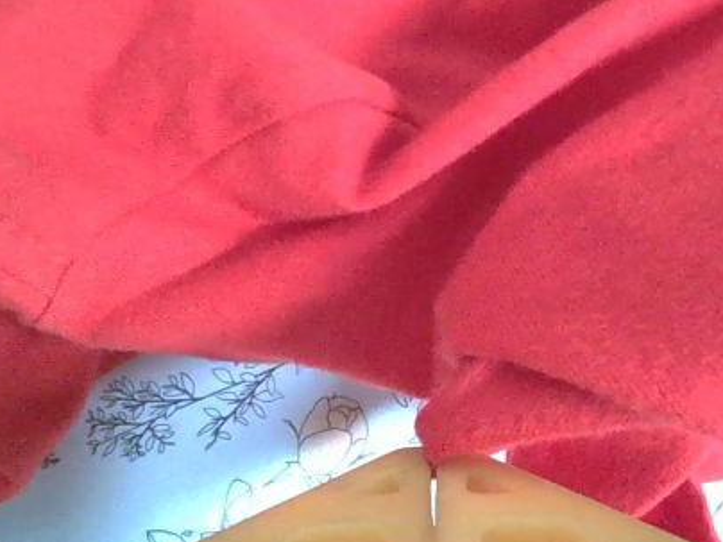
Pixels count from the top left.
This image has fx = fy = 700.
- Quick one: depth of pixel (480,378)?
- Somewhere near 9.7 centimetres.
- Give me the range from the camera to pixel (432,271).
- 12.9 centimetres.
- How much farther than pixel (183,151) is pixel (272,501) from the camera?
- Roughly 3.6 centimetres.
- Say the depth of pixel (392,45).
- Approximately 14.8 centimetres.
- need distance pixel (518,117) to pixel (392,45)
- ~4.0 centimetres
